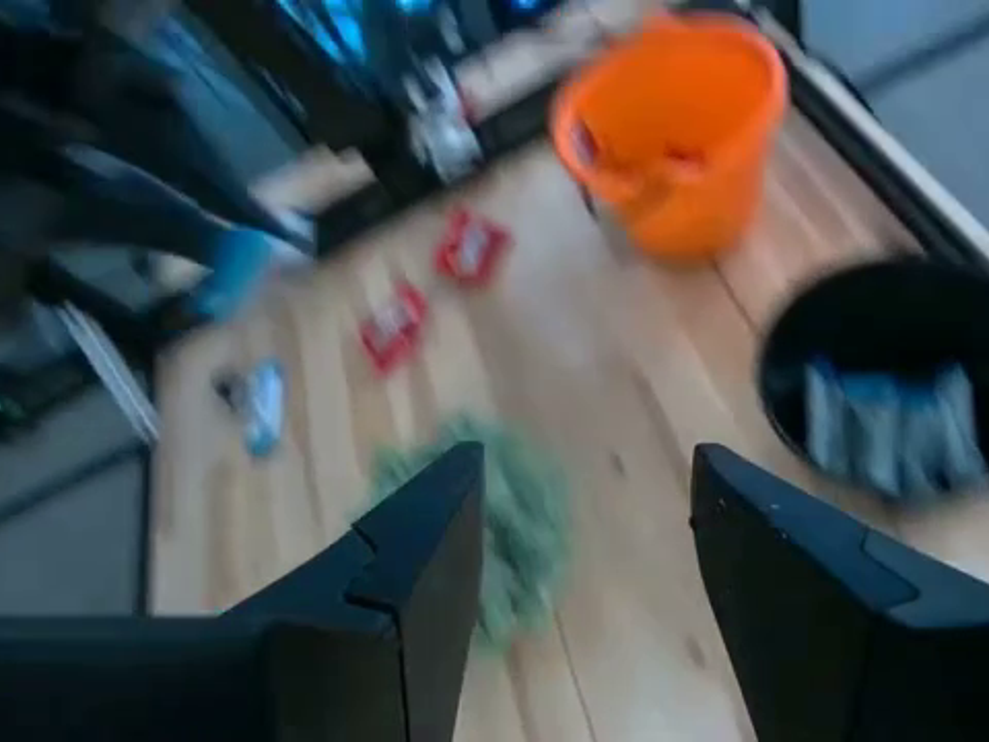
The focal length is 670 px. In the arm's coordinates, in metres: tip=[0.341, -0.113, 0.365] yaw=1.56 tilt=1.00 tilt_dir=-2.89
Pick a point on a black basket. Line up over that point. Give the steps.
Black basket: at (905, 382)
Spot straight below the gripper: (789, 717)
Gap right in the picture ≈ 0.113 m
Gap up in the picture ≈ 0.193 m
Picture right, in the arm's axes = (cos(yaw), sin(yaw)) = (cos(1.56), sin(1.56)) = (0.011, 1.000)
Picture up, in the arm's axes = (-sin(yaw), cos(yaw)) = (-1.000, 0.011)
Move = gap right × picture right + gap up × picture up = 0.113 × (0.011, 1.000) + 0.193 × (-1.000, 0.011) = (-0.192, 0.115) m
Goal = tip + move = (0.341, -0.113) + (-0.192, 0.115) = (0.149, 0.002) m
Length of the move = √((-0.192)² + 0.115²) = 0.224 m
Lined up to begin with (within 0.02 m)? 0.224 ≥ 0.02, so no
